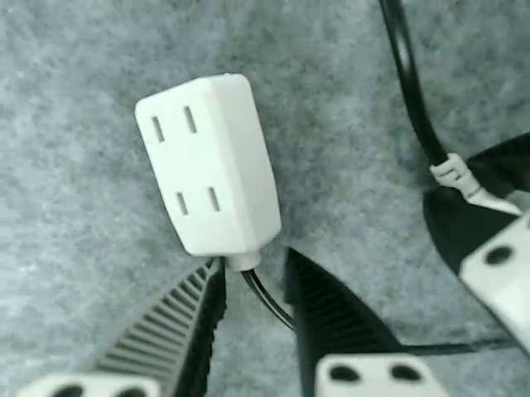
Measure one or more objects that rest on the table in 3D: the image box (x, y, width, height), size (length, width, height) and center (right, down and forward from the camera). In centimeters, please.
white power strip: [136, 74, 145, 197]; [5.5, 3.4, 2.5]; [-1.5, -0.5, 11.2] cm

